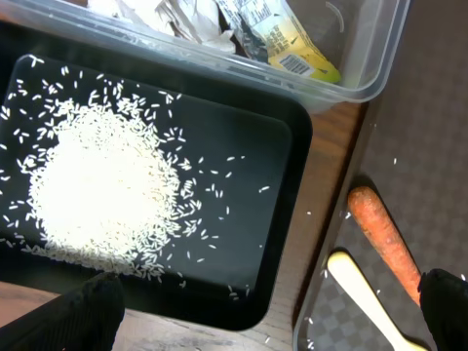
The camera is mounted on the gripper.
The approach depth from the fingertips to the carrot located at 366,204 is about 16.1 centimetres.
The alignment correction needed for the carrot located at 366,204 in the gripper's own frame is 8.2 centimetres right and 6.8 centimetres down.
